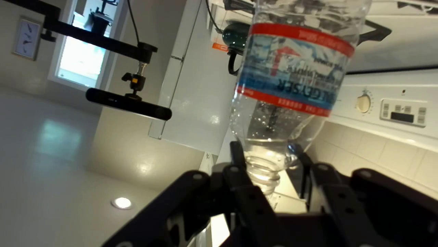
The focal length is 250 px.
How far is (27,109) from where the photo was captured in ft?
11.385

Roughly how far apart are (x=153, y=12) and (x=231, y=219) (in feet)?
8.495

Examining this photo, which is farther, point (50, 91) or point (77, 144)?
point (50, 91)

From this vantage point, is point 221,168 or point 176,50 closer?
point 221,168

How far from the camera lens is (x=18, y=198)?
179.8 centimetres

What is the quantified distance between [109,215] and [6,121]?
1.994 meters

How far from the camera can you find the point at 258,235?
0.074 meters

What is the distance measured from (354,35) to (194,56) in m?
1.637

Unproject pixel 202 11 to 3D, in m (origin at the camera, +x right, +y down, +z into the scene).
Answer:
(-0.117, -0.760, 1.671)

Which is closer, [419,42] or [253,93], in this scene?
[253,93]

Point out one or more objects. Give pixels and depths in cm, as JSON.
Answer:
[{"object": "bottle", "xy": [294, 69], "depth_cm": 12.5}]

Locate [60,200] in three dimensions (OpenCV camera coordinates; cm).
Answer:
(-122.8, 56.9, 192.5)

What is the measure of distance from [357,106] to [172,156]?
80.38 inches

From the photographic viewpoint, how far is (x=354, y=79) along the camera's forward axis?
0.758 meters

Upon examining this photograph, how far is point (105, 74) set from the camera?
4.247 m

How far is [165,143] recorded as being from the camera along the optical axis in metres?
2.511

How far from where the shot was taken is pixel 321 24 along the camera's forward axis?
12.1cm

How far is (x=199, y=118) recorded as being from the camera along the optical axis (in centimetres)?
174.9
